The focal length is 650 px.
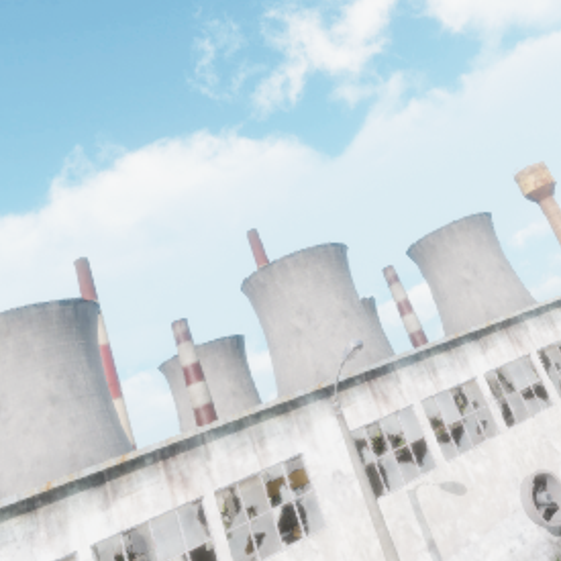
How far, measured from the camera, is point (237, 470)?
25.4m

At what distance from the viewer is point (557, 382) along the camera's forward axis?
2162 inches

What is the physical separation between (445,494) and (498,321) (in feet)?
28.9

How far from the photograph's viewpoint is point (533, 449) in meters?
31.2

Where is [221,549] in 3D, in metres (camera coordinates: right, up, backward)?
(-1.70, -8.43, -24.26)

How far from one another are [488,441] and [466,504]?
3047 millimetres

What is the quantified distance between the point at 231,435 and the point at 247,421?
803mm

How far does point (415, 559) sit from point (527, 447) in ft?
26.1

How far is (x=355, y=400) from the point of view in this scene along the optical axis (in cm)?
2834

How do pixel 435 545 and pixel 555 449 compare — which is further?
pixel 555 449

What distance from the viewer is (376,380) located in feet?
95.5

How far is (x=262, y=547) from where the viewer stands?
4144cm

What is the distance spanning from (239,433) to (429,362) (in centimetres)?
968

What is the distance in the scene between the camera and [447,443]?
170ft

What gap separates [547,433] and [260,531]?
16754 millimetres

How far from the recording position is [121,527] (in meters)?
23.3

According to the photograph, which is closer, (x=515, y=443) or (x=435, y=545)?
(x=435, y=545)

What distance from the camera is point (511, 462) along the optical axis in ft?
100.0

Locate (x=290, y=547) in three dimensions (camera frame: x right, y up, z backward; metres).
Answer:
(0.60, -8.82, -25.23)

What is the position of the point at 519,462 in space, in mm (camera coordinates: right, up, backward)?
(10868, -7783, -30651)
